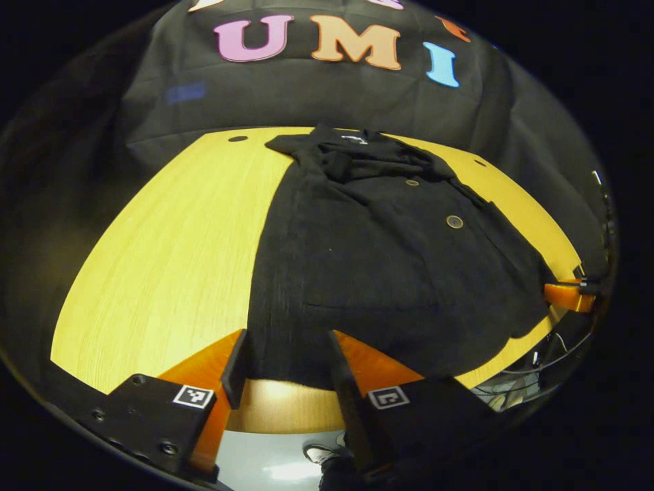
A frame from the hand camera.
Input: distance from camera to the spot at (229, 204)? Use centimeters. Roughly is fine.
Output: 24cm
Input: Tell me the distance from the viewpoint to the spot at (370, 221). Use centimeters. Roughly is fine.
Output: 23cm
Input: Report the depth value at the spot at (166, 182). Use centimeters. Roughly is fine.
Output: 28cm
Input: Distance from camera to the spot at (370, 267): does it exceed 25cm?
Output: no
